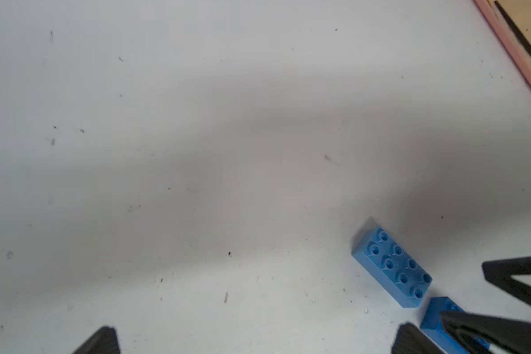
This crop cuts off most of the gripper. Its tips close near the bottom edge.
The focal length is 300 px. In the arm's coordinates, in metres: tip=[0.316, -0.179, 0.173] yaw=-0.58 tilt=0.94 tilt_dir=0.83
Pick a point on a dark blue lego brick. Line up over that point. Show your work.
Dark blue lego brick: at (402, 276)
Spot straight below the gripper: (210, 330)
Gap right in the picture ≈ 0.161 m
Gap up in the picture ≈ 0.037 m
Picture right, in the arm's axes = (cos(yaw), sin(yaw)) = (cos(-0.58), sin(-0.58)) = (0.836, -0.548)
Picture up, in the arm's axes = (-sin(yaw), cos(yaw)) = (0.548, 0.836)
Move = gap right × picture right + gap up × picture up = 0.161 × (0.836, -0.548) + 0.037 × (0.548, 0.836) = (0.155, -0.057) m
Goal = tip + move = (0.316, -0.179) + (0.155, -0.057) = (0.471, -0.236) m
Length of the move = √(0.155² + (-0.057)²) = 0.165 m
Lined up before the move (within 0.02 m)? 0.165 ≥ 0.02, so no
